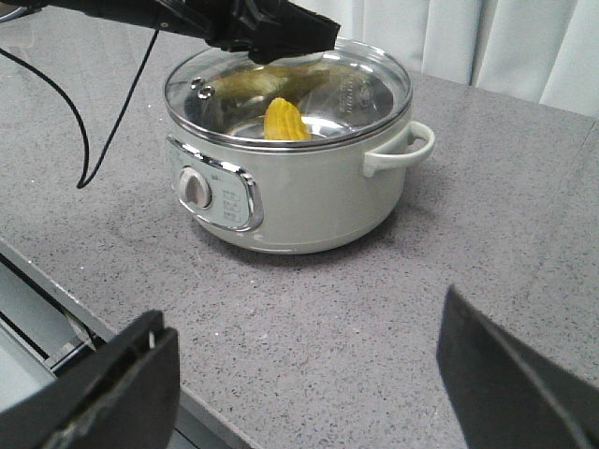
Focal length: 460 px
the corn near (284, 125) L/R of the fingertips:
Left.
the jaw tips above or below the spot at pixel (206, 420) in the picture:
Above.
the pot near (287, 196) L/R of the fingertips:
Left.
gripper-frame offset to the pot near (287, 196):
1.3 centimeters to the left / 5.2 centimeters down / 27.1 centimeters forward.
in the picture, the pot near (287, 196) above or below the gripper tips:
Above.
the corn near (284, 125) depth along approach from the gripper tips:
37.9 centimeters.
